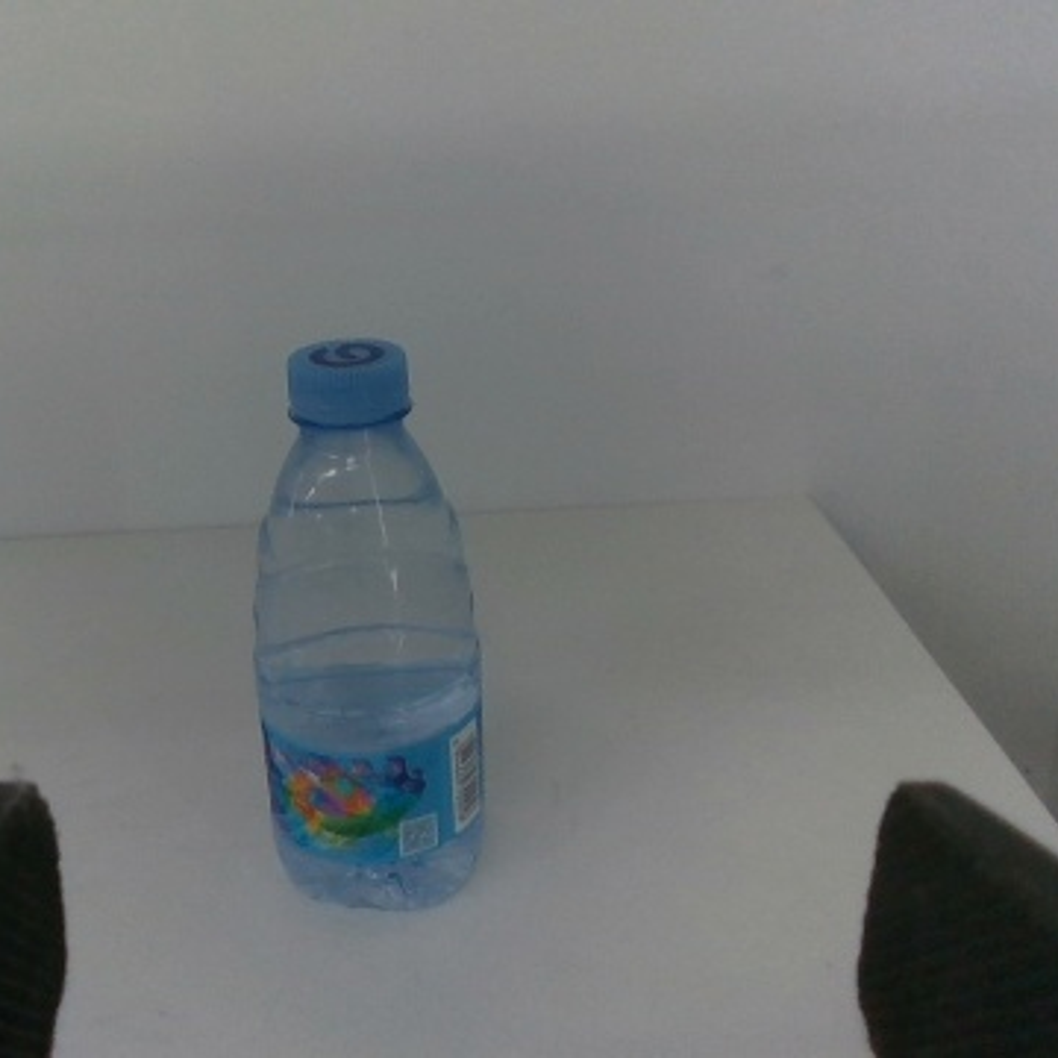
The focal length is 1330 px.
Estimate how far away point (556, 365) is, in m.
0.636
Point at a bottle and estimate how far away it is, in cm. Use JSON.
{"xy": [365, 586], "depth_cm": 35.7}
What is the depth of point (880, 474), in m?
0.664
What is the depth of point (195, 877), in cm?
41.9
